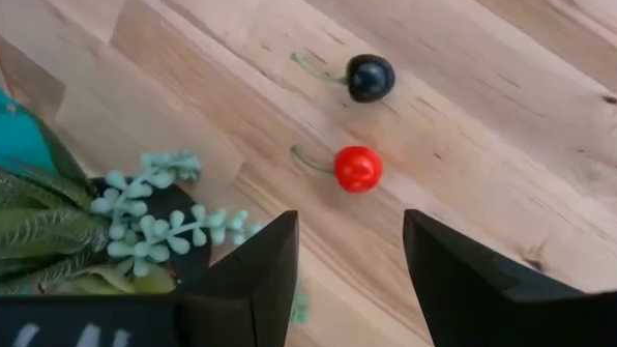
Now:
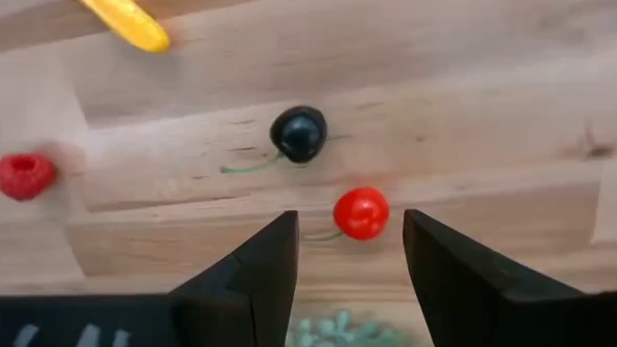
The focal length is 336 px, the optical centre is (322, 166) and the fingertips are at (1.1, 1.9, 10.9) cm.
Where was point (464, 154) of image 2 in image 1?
[455, 192]
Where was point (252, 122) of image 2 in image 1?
[339, 43]
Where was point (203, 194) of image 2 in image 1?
[256, 61]
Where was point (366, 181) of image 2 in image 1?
[378, 152]
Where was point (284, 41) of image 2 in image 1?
[412, 10]
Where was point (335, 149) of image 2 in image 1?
[377, 113]
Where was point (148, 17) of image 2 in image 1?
out of view
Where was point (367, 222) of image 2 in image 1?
[356, 177]
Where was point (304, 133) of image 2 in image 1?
[374, 80]
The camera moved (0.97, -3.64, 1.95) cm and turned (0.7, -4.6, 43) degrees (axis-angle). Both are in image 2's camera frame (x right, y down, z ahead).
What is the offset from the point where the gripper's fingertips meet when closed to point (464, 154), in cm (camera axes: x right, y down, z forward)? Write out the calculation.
Match in image 1: (455, 192)
Lens distortion: small
With the camera's turn undone = (455, 192) rotated by (-0.7, 4.6, -43) degrees = (467, 86)
Shift in y = 86 - 154 = -68 px
Pixels from centre = 86 - 166 = -80 px
Depth = (focal length * move down - pixels from centre * move ahead) / shift = (336 * (-3.64) - (-80) * 1.95) / (-68) = (-1223.04 - (-156)) / (-68) = -1067.04 / (-68) = 15.7 cm
Right of the camera = (x - centre x) * depth / focal length = (464 - 322) * 15.7 / 336 = 6.6 cm
Down from the camera = (y - centre y) * depth / focal length = (154 - 166) * 15.7 / 336 = -0.6 cm
Offset = (right, down, depth) - fingertips = (6.6, -0.6, 15.7) - (1.1, 1.9, 10.9) = (5.5, -2.5, 4.8) cm
Is that point where the fingertips would close? no
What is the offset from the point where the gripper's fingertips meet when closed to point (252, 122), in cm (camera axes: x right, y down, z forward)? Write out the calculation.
Match in image 1: (339, 43)
Lens distortion: small
With the camera's turn undone = (339, 43) rotated by (-0.7, 4.6, -43) degrees = (277, 59)
Shift in y = 59 - 122 = -63 px
Pixels from centre = 59 - 166 = -107 px
Depth = (focal length * move down - pixels from centre * move ahead) / shift = (336 * (-3.64) - (-107) * 1.95) / (-63) = (-1223.04 - (-208.65)) / (-63) = -1014.39 / (-63) = 16.1 cm
Right of the camera = (x - centre x) * depth / focal length = (252 - 322) * 16.1 / 336 = -3.4 cm
Down from the camera = (y - centre y) * depth / focal length = (122 - 166) * 16.1 / 336 = -2.1 cm
Offset = (right, down, depth) - fingertips = (-3.4, -2.1, 16.1) - (1.1, 1.9, 10.9) = (-4.5, -4.0, 5.2) cm
Is that point where the fingertips would close? no
